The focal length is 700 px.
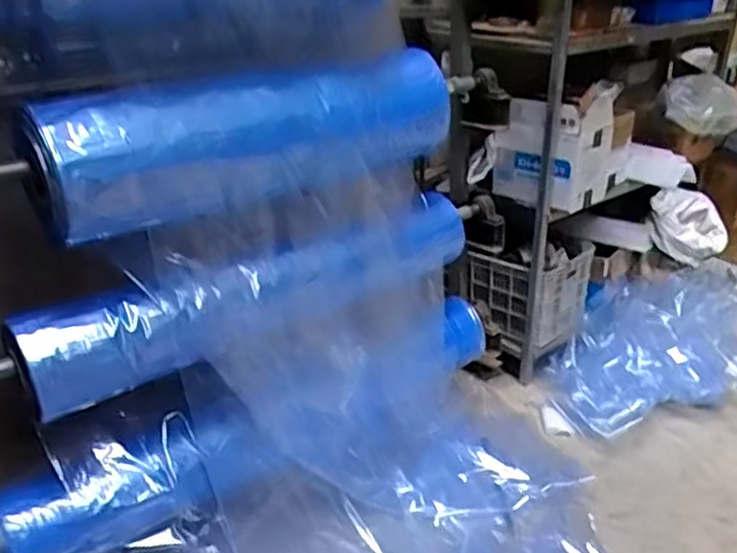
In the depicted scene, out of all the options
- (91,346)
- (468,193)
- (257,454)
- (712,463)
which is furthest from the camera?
(468,193)

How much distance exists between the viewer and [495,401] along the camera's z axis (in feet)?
8.555

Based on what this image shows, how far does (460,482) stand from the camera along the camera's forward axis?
2.020 metres

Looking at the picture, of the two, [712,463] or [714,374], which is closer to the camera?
[712,463]

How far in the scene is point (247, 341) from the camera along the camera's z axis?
167.4 cm

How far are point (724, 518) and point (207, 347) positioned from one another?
4.828ft

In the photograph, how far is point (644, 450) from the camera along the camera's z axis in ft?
7.380

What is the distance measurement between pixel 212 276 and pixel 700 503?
150.0 cm

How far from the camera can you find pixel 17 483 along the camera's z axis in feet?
5.181

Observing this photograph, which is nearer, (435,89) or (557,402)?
(435,89)

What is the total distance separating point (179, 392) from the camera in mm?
1709

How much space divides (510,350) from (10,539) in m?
1.702

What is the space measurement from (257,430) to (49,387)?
50.1 cm

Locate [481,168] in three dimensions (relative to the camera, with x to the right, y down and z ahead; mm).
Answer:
(382, -365, 2371)

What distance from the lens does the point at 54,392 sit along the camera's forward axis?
4.692ft

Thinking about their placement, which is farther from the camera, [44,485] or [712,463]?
[712,463]

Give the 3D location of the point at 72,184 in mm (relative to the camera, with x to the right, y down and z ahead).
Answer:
(-568, -176, 1352)

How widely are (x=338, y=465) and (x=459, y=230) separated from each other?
757 mm

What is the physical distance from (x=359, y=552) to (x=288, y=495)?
246mm

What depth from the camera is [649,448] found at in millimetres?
2257

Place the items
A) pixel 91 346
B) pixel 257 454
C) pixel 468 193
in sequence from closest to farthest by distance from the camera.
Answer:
pixel 91 346 < pixel 257 454 < pixel 468 193

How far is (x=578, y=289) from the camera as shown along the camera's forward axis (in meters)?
2.522

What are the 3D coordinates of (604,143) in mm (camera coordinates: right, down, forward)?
(758, -428, 2256)
